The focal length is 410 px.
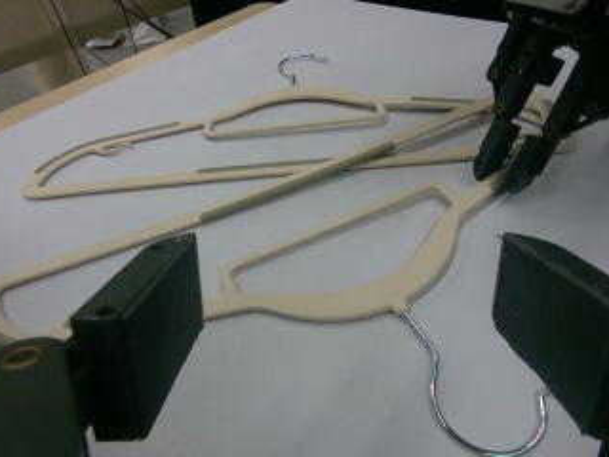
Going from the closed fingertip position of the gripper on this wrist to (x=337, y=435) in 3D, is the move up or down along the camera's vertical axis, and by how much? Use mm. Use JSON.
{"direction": "down", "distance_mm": 80}

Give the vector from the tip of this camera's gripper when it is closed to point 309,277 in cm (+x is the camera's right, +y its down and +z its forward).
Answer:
(-1.1, 2.1, 12.0)

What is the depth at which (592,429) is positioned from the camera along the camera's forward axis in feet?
0.23

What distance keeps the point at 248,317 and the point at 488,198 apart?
0.558 ft

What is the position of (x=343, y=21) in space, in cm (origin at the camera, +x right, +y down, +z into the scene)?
(5.0, -26.3, 52.0)

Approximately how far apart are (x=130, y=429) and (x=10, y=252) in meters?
0.25

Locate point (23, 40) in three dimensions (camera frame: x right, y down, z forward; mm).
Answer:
(-922, -616, 1362)

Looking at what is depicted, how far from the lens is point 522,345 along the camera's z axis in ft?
0.29

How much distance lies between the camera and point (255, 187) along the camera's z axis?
0.29m

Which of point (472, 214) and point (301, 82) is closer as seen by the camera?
point (472, 214)

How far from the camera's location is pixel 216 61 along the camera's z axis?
462 millimetres

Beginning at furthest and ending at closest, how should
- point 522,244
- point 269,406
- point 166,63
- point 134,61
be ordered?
1. point 134,61
2. point 166,63
3. point 269,406
4. point 522,244

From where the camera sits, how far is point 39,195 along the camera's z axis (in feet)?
1.00

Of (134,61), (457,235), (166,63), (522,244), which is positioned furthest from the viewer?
(134,61)

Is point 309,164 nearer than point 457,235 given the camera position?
No

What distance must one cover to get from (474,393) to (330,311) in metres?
0.08

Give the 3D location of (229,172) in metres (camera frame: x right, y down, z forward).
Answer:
(-0.055, -0.041, 0.304)

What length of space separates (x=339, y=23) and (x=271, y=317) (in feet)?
1.42

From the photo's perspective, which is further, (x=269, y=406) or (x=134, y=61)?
(x=134, y=61)

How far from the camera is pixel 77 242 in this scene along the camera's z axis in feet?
0.88

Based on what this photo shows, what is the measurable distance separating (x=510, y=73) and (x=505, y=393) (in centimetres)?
19.0

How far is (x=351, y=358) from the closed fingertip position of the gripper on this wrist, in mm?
100

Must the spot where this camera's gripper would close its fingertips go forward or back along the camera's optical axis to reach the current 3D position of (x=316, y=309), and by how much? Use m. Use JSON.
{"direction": "forward", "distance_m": 0.103}

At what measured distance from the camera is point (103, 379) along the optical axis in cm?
6.8

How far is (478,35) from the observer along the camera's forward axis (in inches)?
18.12

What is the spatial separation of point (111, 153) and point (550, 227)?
0.33 m

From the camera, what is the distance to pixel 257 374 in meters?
0.19
